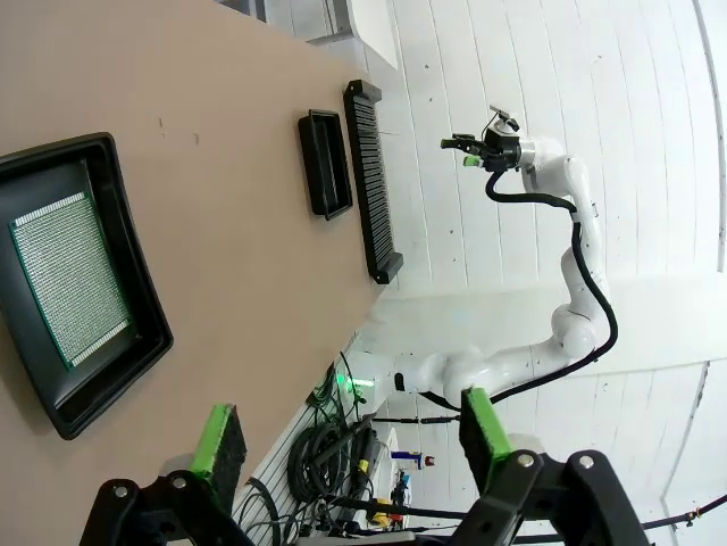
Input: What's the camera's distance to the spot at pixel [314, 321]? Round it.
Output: around 67 cm
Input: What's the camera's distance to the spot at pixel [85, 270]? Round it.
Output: around 27 cm
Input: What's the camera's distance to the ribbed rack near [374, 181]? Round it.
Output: around 98 cm
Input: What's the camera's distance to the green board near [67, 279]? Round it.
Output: around 25 cm
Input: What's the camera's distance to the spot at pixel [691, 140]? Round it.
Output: around 154 cm
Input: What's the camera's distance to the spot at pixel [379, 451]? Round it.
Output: around 126 cm
